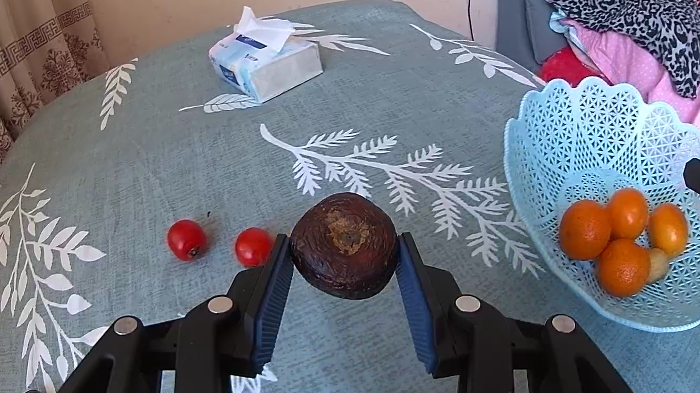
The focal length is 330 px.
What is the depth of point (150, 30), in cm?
92.2
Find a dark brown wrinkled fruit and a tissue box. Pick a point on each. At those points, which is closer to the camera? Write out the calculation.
Dark brown wrinkled fruit: at (342, 240), depth ~ 10.9 cm
Tissue box: at (242, 61), depth ~ 33.5 cm
Depths: 10.9 < 33.5
Answer: dark brown wrinkled fruit
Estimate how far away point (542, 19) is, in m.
1.149
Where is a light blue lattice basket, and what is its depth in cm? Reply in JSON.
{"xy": [590, 140], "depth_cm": 22.3}
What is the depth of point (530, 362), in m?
0.061
